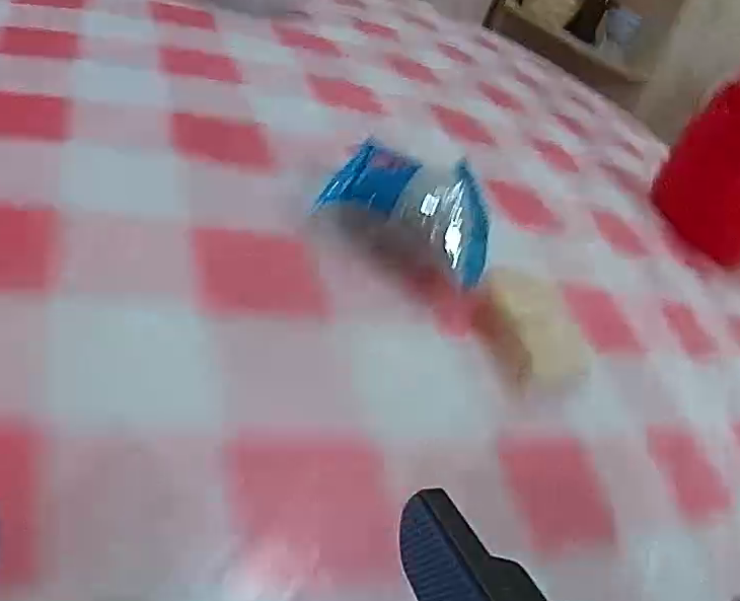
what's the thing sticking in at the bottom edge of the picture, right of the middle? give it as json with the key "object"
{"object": "gripper finger"}
What's the 3D distance the pale biscuit-like snack seen at (536, 327) to the checked tablecloth seen at (4, 277)?
~245 millimetres.
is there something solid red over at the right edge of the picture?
yes, there's a bright red object at the right edge.
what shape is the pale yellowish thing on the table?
roughly a rectangular block
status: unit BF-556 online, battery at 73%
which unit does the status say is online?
the unit that's online is BF-556.
